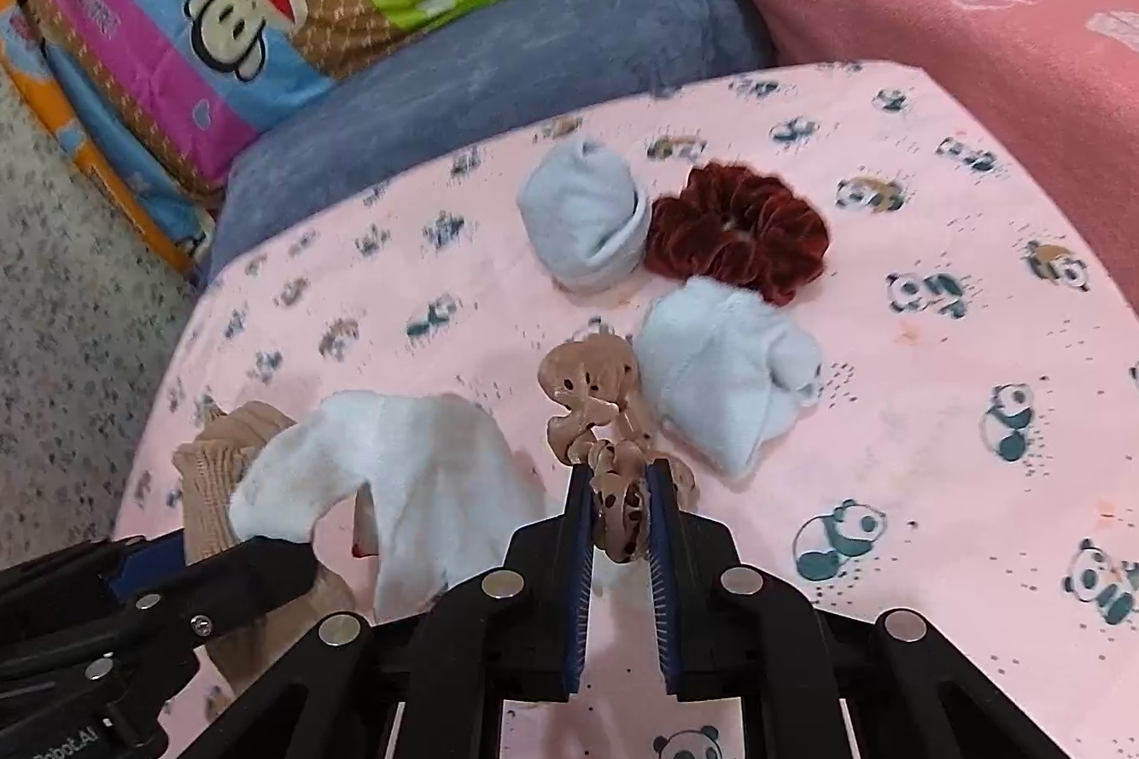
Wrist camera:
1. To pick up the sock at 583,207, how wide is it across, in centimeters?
5.0 cm
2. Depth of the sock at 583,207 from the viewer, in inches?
7.8 in
